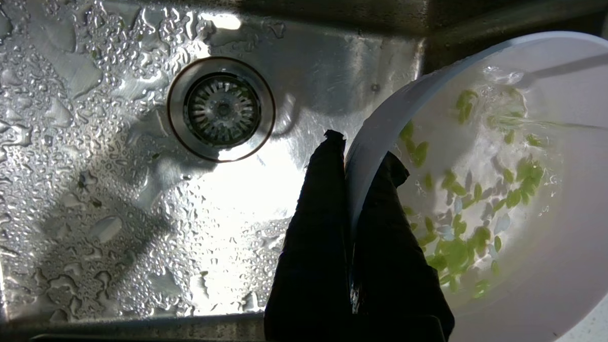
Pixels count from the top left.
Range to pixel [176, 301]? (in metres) 0.427m
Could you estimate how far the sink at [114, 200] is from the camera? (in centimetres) 38.4cm
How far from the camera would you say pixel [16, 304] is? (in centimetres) 38.6cm
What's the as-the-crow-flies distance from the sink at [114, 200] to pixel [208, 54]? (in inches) 7.8in
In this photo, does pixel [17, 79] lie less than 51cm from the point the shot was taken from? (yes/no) yes
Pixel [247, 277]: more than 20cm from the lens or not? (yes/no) yes
